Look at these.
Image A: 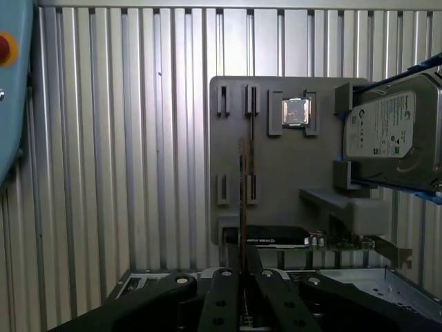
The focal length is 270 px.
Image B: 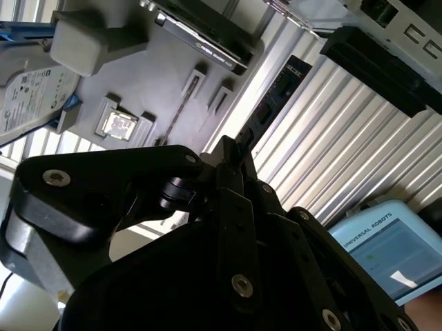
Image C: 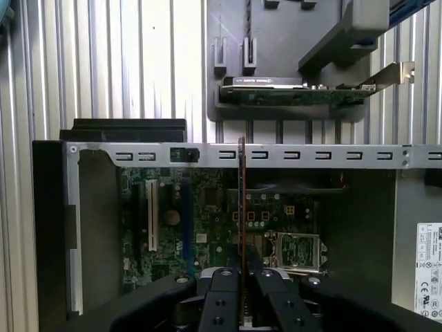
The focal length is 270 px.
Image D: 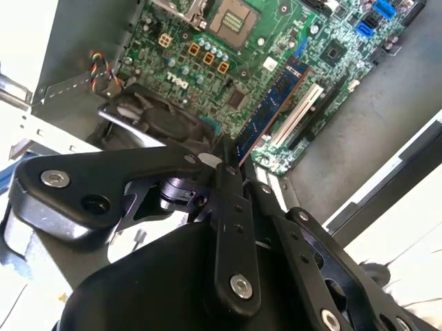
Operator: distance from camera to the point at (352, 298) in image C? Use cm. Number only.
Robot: 9.8
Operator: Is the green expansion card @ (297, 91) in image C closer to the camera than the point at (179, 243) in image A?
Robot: yes
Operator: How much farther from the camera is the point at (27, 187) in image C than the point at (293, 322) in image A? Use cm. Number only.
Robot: 27.0
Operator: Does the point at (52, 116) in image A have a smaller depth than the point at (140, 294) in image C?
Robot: no
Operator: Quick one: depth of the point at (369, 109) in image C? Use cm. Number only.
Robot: 36.1
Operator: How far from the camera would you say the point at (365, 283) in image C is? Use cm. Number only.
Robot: 24.9
